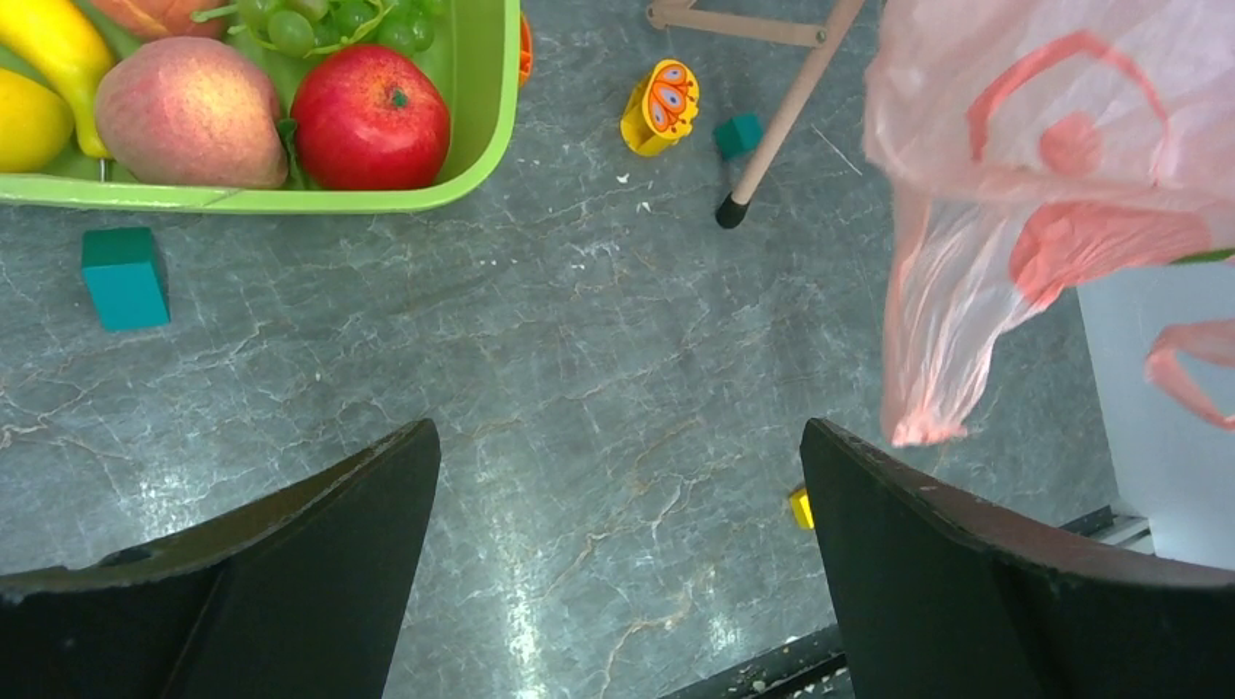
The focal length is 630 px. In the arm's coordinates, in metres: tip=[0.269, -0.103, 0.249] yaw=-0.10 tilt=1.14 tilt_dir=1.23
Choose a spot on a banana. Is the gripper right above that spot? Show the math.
Banana: pixel (48, 32)
Where the gripper would land: (428, 458)
Gap right in the image ≈ -0.180 m
Gap up in the image ≈ 0.177 m
Image right, in the arm's axes = (cos(yaw), sin(yaw)) = (cos(-0.10), sin(-0.10)) = (0.995, -0.100)
Image up, in the arm's axes = (-sin(yaw), cos(yaw)) = (0.100, 0.995)
Move = gap right × image right + gap up × image up = -0.180 × (0.995, -0.100) + 0.177 × (0.100, 0.995) = (-0.161, 0.194) m
Goal = tip + move = (0.269, -0.103) + (-0.161, 0.194) = (0.108, 0.091) m
Distance to move = √((-0.161)² + 0.194²) = 0.252 m
Lined up (within 0.02 m)? 0.252 ≥ 0.02, so no
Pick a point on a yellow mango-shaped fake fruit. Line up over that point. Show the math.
Yellow mango-shaped fake fruit: pixel (37, 115)
Where the gripper would land: (428, 458)
Gap right in the image ≈ -0.178 m
Gap up in the image ≈ 0.138 m
Image right, in the arm's axes = (cos(yaw), sin(yaw)) = (cos(-0.10), sin(-0.10)) = (0.995, -0.100)
Image up, in the arm's axes = (-sin(yaw), cos(yaw)) = (0.100, 0.995)
Move = gap right × image right + gap up × image up = -0.178 × (0.995, -0.100) + 0.138 × (0.100, 0.995) = (-0.163, 0.155) m
Goal = tip + move = (0.269, -0.103) + (-0.163, 0.155) = (0.106, 0.052) m
Distance to move = √((-0.163)² + 0.155²) = 0.225 m
Already lined up (within 0.02 m)? 0.225 ≥ 0.02, so no
